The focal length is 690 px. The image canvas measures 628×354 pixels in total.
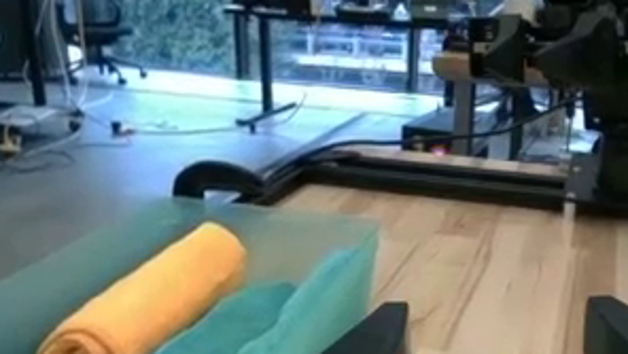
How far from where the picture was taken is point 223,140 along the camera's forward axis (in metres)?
3.204

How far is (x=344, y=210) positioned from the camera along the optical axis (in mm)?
650

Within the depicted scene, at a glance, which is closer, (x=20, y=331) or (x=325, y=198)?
(x=20, y=331)

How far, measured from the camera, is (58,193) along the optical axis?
259.2cm

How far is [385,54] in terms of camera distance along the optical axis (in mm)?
3536

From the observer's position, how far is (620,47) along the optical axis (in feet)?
1.733

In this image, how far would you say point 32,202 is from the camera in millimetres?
2521

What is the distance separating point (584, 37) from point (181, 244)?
33.7 centimetres

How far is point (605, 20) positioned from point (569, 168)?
0.228 m

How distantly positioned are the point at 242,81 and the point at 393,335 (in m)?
3.868

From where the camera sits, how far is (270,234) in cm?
49.7

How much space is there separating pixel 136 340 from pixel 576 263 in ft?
1.077

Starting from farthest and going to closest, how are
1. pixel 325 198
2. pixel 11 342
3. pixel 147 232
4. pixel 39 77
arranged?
pixel 39 77
pixel 325 198
pixel 147 232
pixel 11 342

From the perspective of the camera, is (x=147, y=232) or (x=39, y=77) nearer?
(x=147, y=232)

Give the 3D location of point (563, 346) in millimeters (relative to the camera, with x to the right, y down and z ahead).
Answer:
(155, 106, 404)

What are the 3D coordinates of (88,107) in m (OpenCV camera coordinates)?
(-1.133, -0.353, 3.789)

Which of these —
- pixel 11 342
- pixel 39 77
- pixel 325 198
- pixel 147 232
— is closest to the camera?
pixel 11 342

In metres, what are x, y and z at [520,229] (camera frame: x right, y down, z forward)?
(0.184, 0.047, 0.590)

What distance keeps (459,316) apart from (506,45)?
0.787 ft

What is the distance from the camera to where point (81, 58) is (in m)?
3.971

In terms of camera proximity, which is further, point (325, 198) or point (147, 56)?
point (147, 56)

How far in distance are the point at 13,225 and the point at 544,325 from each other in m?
2.159

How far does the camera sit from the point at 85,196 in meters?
2.589
